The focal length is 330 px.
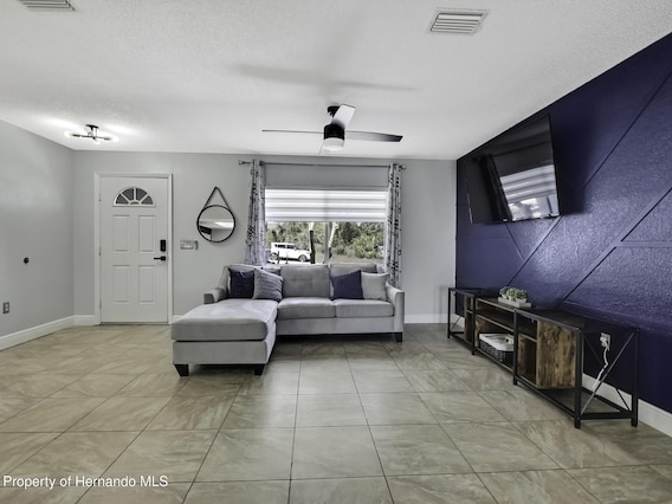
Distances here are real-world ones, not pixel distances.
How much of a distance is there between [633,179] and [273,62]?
2.70 m

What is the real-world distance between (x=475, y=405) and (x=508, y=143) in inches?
96.2

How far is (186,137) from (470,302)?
4072mm

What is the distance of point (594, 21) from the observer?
202 cm

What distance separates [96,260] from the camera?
192 inches

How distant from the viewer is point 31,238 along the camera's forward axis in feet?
13.6

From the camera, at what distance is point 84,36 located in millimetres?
2189

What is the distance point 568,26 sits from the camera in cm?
206

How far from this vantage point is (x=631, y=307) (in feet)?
7.73

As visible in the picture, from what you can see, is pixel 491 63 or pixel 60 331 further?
pixel 60 331

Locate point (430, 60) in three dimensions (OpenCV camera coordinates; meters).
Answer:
(0.69, -1.40, 2.46)

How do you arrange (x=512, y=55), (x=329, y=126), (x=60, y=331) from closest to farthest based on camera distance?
(x=512, y=55), (x=329, y=126), (x=60, y=331)

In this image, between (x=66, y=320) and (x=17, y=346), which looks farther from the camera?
(x=66, y=320)

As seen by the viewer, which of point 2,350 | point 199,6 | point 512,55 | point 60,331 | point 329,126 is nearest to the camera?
point 199,6

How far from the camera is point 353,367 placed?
333 cm

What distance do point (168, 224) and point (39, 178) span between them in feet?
5.17

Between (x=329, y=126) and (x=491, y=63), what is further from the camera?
(x=329, y=126)

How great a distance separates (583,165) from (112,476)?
386cm

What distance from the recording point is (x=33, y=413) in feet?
7.76

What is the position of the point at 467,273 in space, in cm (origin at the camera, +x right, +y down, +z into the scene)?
(192, 32, 489)

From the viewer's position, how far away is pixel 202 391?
9.04 ft

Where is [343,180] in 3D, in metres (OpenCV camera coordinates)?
(0.12, -1.10, 5.13)

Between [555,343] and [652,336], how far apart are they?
60 cm
